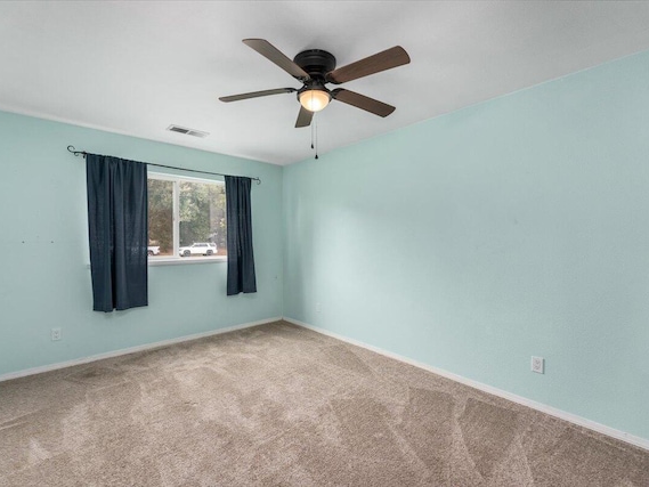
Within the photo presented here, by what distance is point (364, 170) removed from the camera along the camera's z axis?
12.2ft

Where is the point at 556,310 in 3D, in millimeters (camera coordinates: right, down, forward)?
(1672, 487, 2367)

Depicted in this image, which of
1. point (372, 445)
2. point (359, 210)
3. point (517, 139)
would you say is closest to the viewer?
point (372, 445)

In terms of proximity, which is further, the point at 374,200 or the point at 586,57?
the point at 374,200

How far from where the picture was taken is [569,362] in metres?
2.30

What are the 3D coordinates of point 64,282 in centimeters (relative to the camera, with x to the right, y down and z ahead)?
(-256, 38, 304)

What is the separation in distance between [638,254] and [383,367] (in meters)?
2.10

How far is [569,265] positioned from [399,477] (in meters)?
1.82

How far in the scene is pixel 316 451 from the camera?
75.4 inches

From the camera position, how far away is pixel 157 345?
3.66m

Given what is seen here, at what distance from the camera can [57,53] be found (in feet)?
6.33

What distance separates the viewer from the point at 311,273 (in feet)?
14.6

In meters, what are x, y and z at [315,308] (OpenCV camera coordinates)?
(-0.13, 0.90, 4.40)

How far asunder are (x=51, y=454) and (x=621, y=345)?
3.56 metres

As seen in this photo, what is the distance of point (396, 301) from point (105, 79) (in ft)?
10.4

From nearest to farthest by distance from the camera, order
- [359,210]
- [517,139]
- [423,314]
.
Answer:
[517,139], [423,314], [359,210]

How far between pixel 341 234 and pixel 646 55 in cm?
286

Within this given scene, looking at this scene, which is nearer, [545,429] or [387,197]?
[545,429]

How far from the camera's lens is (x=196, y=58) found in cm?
201

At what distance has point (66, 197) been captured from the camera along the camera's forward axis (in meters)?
3.05

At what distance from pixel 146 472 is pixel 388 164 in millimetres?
3217

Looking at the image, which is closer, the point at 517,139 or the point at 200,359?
the point at 517,139

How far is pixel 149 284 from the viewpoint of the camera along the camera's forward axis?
3624mm
